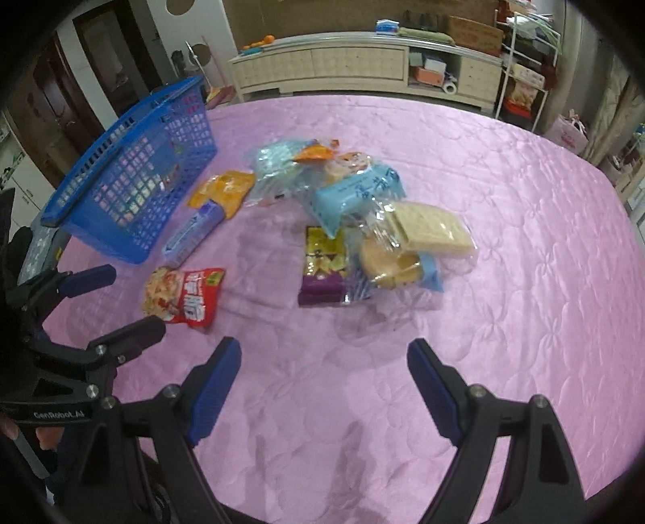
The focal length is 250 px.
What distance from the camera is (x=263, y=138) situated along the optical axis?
31.8cm

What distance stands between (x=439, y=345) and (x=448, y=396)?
0.334 ft

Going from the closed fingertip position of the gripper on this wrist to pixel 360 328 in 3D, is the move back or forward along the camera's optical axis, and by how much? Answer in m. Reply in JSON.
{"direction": "forward", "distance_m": 0.048}

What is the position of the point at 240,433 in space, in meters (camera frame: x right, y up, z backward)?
(-0.061, -0.117, -0.148)

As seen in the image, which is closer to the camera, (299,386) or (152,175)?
(299,386)

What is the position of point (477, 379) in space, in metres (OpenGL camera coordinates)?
(0.114, -0.077, -0.146)

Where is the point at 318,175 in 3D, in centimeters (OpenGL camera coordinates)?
(-0.5, 9.2, -21.3)

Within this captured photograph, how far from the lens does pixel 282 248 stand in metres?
0.219

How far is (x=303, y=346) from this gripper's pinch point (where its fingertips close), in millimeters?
52

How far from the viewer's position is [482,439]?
0.157 ft

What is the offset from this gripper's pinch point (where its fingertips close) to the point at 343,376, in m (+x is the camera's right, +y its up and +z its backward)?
(0.013, -0.034, -0.034)

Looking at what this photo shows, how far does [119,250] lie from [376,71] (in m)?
1.544

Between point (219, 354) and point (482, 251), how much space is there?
22.1 centimetres

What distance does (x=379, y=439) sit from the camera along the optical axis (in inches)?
5.44

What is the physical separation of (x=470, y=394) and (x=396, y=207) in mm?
138

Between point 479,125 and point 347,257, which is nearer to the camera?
point 347,257

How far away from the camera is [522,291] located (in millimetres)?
169

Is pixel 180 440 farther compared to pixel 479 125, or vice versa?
pixel 479 125

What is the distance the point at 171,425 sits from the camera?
0.175ft

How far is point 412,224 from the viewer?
164 mm

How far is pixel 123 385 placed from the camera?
0.557ft

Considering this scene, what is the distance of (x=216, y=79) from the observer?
143.0cm

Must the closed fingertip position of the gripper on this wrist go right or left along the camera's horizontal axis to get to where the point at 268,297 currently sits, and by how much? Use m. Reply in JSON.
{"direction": "left", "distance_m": 0.046}

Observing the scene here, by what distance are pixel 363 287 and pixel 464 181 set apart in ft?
0.615

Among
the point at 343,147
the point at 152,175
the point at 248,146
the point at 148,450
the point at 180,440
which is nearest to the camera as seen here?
the point at 180,440

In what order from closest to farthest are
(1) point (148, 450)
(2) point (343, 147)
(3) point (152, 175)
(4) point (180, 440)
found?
(4) point (180, 440) → (1) point (148, 450) → (3) point (152, 175) → (2) point (343, 147)

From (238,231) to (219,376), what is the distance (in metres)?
0.178
